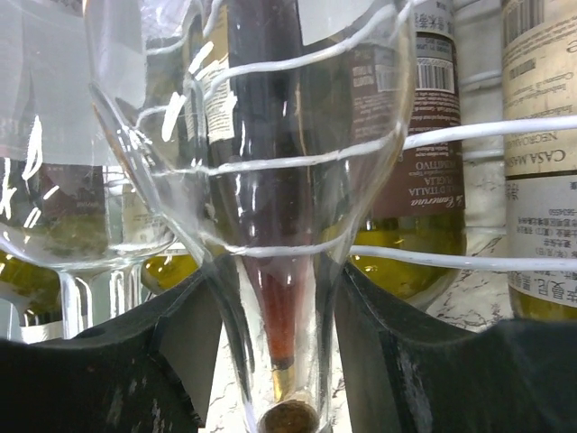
Q: In the image, is the wine bottle at [29, 286] up or down from the white label at [542, 203]?
A: down
Q: If the wine bottle at [29, 286] stays put, which way does the white label at [542, 203] go to reach it, right or left?
A: left
Q: If the white label at [542, 203] is the reference, is the wine bottle at [29, 286] farther from the camera or closer?
A: farther
